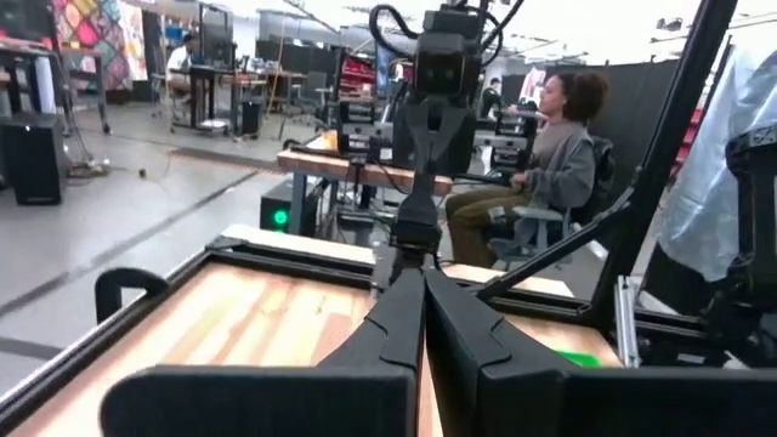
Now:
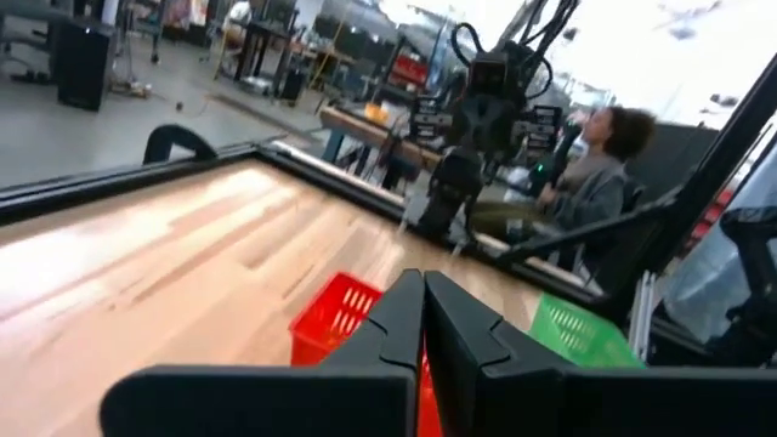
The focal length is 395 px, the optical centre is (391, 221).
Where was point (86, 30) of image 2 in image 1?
[27, 128]
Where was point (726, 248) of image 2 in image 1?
[705, 176]
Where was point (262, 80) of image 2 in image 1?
[219, 120]
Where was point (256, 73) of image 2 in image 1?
[211, 114]
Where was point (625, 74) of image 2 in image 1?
[569, 25]
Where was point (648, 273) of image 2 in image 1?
[623, 278]
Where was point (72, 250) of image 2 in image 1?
out of view
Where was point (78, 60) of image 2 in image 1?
[27, 158]
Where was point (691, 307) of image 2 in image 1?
[686, 244]
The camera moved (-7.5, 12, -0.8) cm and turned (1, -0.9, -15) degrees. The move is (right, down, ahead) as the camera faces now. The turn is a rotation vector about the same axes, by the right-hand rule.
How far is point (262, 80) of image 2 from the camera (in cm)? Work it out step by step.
In image 1: (219, 120)
Lens distortion: small
Corrected for the turn = (219, 120) rotated by (-1, 0.9, 15) degrees = (258, 88)
Disparity in y = 88 - 80 = 8 px, too small to triangulate
Depth by eye: about 540.4 cm
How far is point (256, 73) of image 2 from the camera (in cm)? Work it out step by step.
In image 1: (211, 114)
Lens distortion: small
Corrected for the turn = (211, 114) rotated by (-1, 0.9, 15) degrees = (252, 80)
Disparity in y = 80 - 73 = 7 px, too small to triangulate
Depth by eye: about 542.1 cm
